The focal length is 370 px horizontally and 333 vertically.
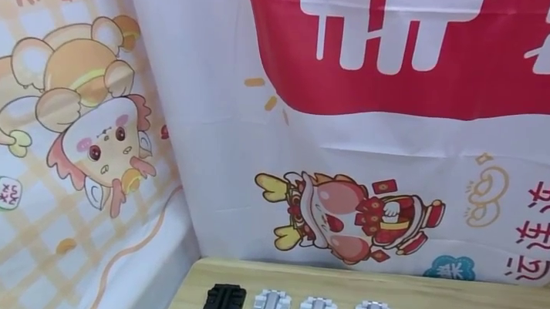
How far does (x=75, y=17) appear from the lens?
1.689ft

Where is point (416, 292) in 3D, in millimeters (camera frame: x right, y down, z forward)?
(269, 291, 661)

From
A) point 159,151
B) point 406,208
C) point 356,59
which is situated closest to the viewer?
point 356,59

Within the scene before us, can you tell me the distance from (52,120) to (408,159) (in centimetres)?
49.1

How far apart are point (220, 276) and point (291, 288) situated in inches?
5.94

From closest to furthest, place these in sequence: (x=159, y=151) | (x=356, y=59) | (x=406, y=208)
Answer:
1. (x=356, y=59)
2. (x=406, y=208)
3. (x=159, y=151)

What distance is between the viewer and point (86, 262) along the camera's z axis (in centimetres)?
55.4

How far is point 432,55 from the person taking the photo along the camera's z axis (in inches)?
19.05

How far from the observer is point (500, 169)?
22.55 inches

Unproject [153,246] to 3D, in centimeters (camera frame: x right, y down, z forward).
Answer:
(-22.7, 19.3, 68.9)

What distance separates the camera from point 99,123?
1.893 ft

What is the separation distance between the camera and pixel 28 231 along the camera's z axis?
1.471 feet

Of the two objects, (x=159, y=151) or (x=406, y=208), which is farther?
(x=159, y=151)

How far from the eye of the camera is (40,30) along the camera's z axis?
46.5 centimetres

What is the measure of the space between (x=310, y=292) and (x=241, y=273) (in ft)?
0.510

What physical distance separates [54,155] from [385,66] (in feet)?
1.484

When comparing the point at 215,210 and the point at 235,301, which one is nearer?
the point at 235,301

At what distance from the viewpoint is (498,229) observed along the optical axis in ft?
2.036

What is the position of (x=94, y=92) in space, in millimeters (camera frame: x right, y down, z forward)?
(-255, -95, 557)

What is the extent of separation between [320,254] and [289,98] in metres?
0.389

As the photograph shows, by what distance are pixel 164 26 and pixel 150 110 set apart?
180 millimetres

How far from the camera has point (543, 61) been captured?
476mm

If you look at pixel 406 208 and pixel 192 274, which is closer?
pixel 406 208
